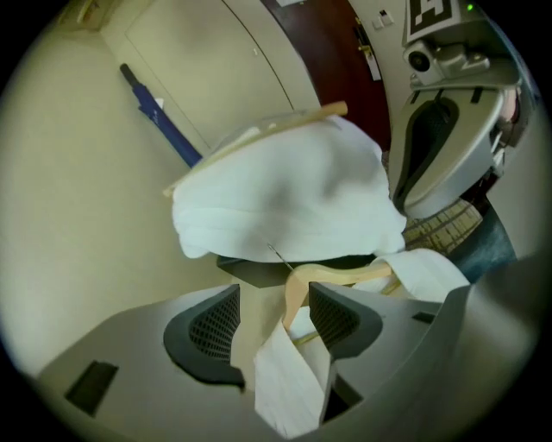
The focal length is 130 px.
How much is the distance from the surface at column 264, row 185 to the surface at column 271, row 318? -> Just about 395 mm.
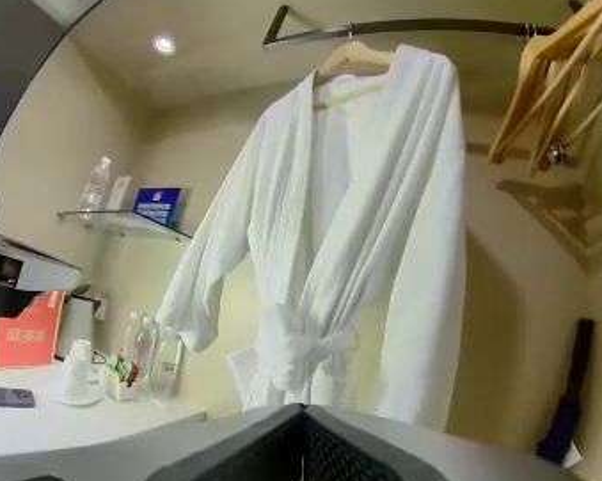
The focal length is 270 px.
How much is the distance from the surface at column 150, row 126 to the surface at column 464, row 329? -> Just about 1493 mm.
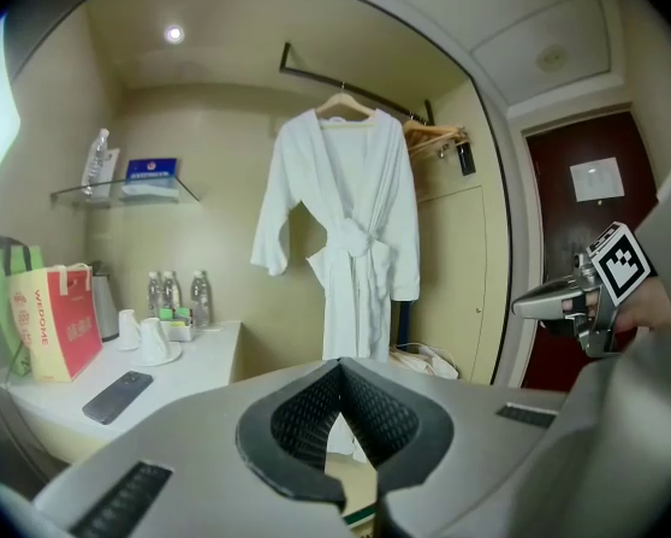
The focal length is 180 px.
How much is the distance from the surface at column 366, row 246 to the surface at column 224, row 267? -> Just about 558 mm.
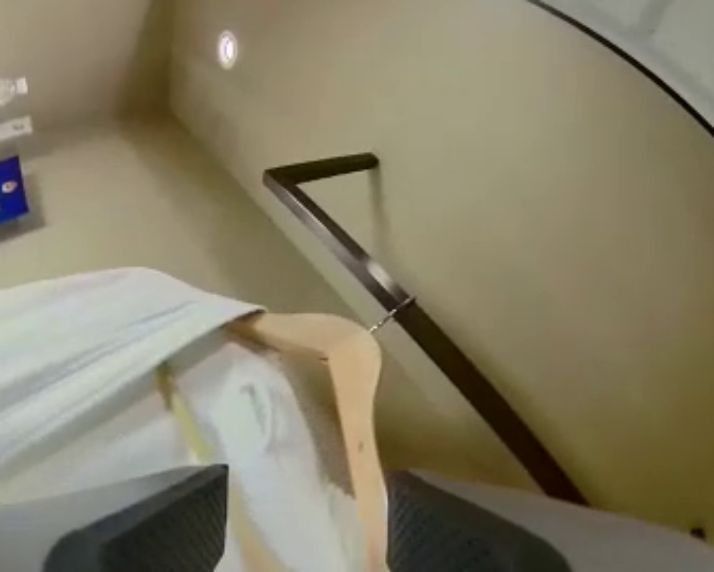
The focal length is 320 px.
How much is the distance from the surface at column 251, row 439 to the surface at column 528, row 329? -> Just about 391 mm.
